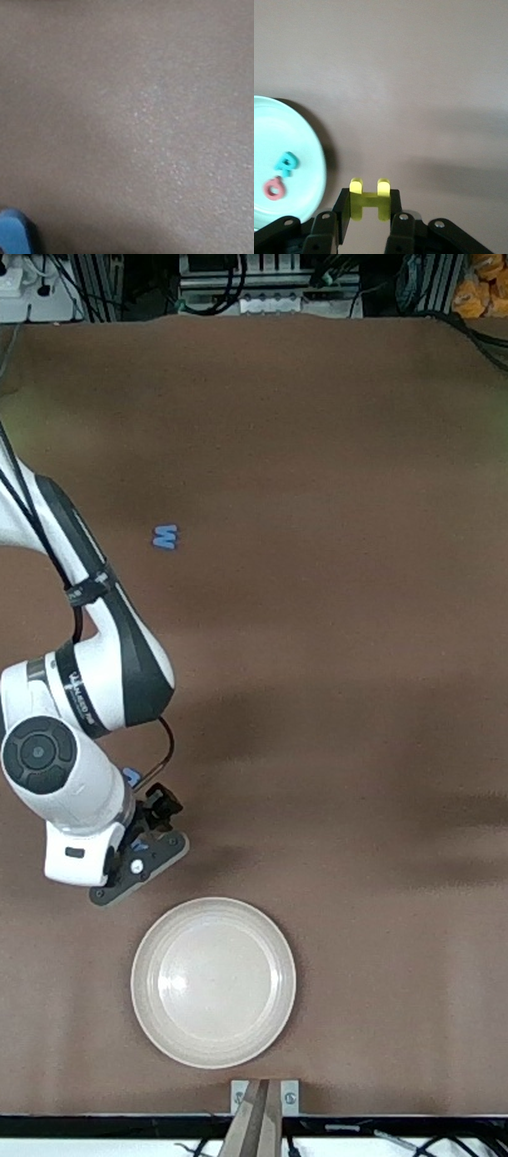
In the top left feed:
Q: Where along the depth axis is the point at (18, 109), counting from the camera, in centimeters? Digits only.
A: 14.3
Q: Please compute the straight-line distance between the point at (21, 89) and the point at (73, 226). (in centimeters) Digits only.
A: 4.3
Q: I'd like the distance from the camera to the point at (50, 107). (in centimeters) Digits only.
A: 14.4
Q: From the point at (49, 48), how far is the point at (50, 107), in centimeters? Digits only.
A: 1.7
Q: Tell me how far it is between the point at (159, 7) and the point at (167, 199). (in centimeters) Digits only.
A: 5.6
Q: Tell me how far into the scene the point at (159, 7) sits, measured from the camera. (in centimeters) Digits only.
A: 14.7
